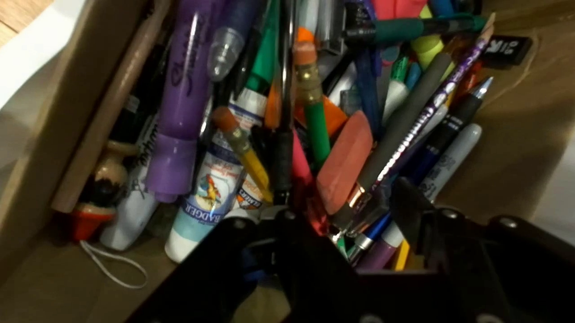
[request] Depth check: which is nearer the camera, point (500, 125) or point (240, 93)?
[reply] point (240, 93)
[request] What's the distance from my viewpoint to point (452, 207)? Measure in cm. Leave out the unit.
[reply] 19
[request] Need to know if point (415, 133) is further from the camera than point (147, 209).
[reply] yes
[request] How far away does point (90, 80) sit from the point where this was shot? Measure in cm. Leave out the unit.
[reply] 11
[request] how far is point (90, 80) from point (149, 247) in real life
Measure in cm. Leave out the unit.
[reply] 9
[request] What's the distance to point (149, 247) from the camera position? Measure in cm. Leave out the unit.
[reply] 16
[request] Roughly how far is point (147, 209) from point (452, 207) in the actual scene? Measure in cm. Leave out the unit.
[reply] 17
